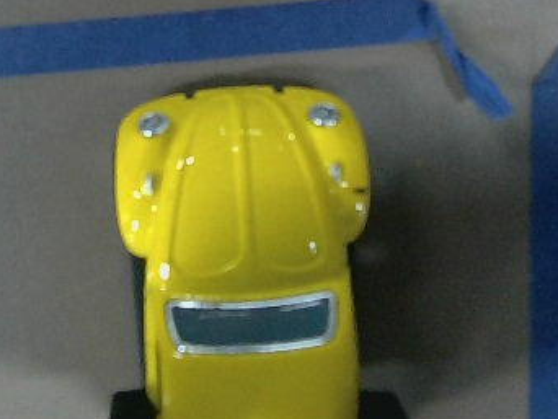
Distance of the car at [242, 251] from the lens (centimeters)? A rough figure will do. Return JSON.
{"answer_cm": 13}

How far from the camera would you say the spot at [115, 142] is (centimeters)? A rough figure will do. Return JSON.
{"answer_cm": 16}

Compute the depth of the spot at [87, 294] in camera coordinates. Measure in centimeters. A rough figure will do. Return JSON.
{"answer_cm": 17}

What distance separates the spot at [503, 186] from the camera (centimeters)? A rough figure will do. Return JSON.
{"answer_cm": 17}

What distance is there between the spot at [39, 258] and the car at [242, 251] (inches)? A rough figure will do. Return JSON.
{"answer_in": 2}

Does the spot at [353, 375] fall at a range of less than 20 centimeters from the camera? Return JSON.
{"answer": true}

